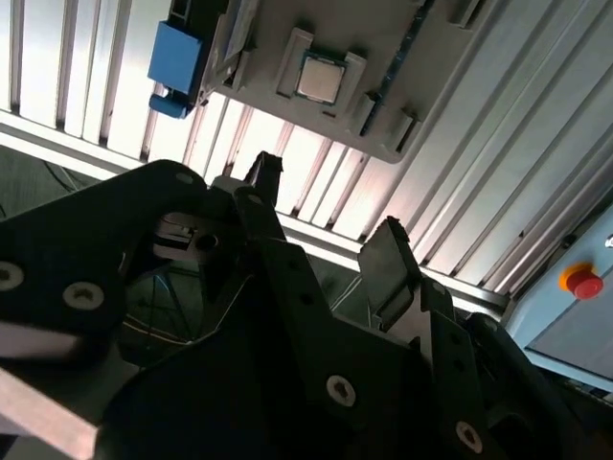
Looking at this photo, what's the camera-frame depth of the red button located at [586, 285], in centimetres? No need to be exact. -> The depth is 38 centimetres.
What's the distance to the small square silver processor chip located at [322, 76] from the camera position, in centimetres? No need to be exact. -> It's roughly 31 centimetres from the lens.
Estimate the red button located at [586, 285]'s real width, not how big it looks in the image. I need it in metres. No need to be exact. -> Around 0.03 metres, I'd say.
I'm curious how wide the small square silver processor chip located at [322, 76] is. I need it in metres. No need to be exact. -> Somewhere near 0.03 metres.
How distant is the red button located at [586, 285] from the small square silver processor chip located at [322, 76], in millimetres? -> I'd say 329 millimetres.
